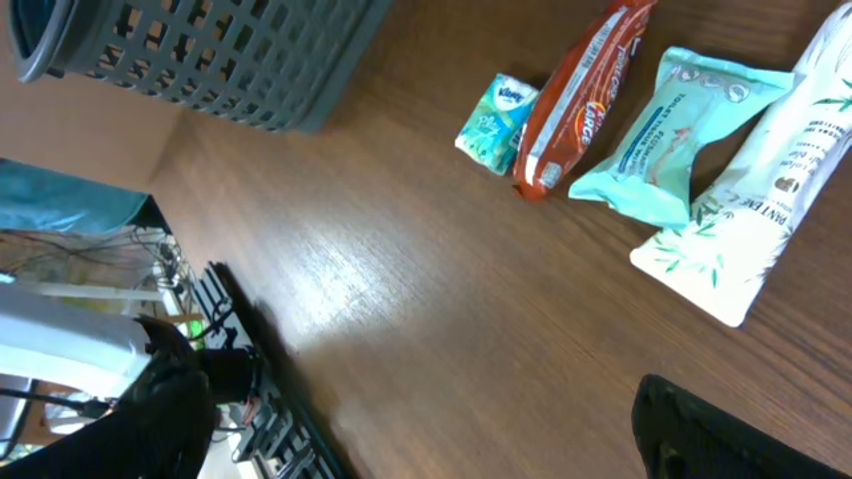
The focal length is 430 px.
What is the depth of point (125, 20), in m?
0.371
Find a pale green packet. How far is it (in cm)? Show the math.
Position in the image: (714, 92)
Edges: (627, 214), (733, 63)
Span in pixels = √((733 − 627)² + (214 − 63)²) = 184 px
Physical span ≈ 11.8 cm
Depth = focal length × physical span / span in pixels = 430 × 11.8 / 184 = 27.6 cm
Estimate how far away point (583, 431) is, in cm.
31.6
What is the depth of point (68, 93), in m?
0.711
